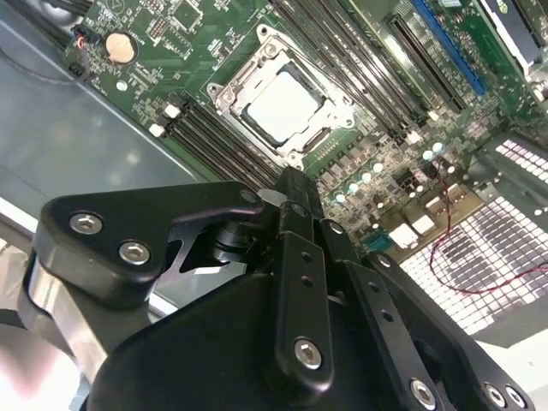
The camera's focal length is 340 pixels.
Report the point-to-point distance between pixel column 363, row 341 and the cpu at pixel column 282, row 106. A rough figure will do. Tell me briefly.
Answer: That's roughly 8 inches.
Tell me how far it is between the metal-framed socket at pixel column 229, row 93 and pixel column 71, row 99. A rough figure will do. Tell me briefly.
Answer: roughly 4 inches
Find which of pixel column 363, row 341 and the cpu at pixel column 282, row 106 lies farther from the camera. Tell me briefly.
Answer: The cpu at pixel column 282, row 106, I'd say.
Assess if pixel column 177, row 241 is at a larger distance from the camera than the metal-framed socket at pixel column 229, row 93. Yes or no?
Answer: No.
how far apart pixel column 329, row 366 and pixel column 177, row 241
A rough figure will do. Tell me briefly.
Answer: About 2 inches.
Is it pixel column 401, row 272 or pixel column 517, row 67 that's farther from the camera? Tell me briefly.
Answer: That would be pixel column 517, row 67.
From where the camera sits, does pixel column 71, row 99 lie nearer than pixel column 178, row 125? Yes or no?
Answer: Yes.
